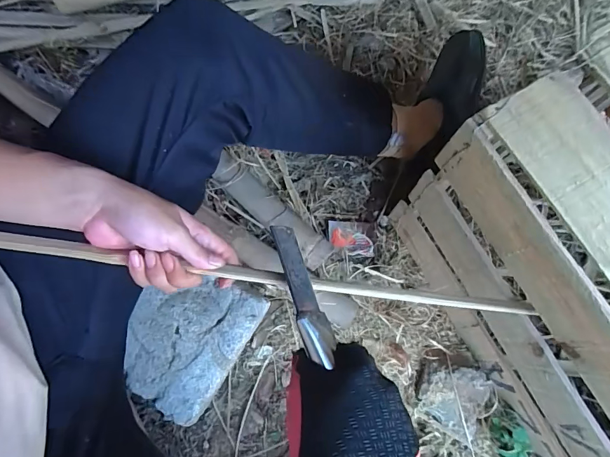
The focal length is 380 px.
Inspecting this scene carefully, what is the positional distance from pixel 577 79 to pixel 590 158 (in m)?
0.089

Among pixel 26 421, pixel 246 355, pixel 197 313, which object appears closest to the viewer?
pixel 26 421

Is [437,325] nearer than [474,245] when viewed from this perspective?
No

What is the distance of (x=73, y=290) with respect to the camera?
0.386m

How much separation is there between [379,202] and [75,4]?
65.6cm

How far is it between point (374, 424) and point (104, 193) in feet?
0.927

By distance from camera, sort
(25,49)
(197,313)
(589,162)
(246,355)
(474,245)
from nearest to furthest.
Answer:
(589,162)
(474,245)
(197,313)
(246,355)
(25,49)

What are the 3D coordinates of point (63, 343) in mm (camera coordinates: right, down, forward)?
(-242, 115, 379)

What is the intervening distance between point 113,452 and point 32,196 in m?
0.254

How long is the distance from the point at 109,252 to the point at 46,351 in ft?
0.415

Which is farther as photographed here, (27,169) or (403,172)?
(403,172)

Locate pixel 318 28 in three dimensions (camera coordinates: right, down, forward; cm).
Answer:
(2.9, -42.2, 80.0)

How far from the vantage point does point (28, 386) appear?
0.314 m

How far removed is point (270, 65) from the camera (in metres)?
0.434

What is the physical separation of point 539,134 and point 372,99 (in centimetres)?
25.6

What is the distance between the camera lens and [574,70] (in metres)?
0.372

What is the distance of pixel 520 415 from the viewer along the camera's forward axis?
557mm

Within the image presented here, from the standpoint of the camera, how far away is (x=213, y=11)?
0.408m

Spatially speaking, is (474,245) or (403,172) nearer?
(474,245)

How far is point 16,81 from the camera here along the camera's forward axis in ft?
2.209

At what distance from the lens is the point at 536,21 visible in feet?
2.541

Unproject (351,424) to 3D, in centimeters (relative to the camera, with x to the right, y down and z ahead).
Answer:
(3.3, 14.1, 27.2)

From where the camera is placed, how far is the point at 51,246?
0.336m
